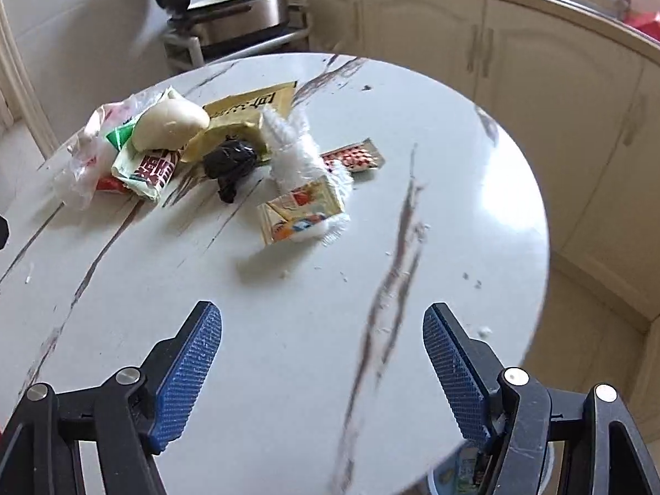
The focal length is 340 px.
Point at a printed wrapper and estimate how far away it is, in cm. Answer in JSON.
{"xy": [309, 205], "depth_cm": 19.2}
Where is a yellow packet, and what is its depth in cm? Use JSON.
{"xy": [235, 118], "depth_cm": 25.6}
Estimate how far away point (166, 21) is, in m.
0.880
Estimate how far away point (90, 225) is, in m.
0.238
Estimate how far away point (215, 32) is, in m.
0.799
